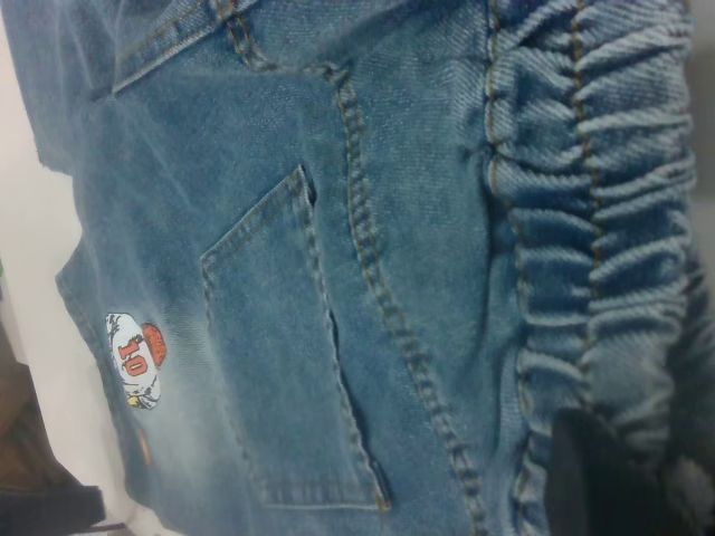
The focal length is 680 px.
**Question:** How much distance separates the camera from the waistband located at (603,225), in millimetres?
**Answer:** 149 mm

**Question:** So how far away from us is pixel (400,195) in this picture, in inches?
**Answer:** 7.7 in

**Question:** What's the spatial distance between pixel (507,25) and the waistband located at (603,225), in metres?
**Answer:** 0.050 m

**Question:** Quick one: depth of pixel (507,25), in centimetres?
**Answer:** 15.3 cm

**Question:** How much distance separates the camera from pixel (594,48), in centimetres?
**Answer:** 14.2 cm

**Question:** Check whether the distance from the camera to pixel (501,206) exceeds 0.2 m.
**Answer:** no

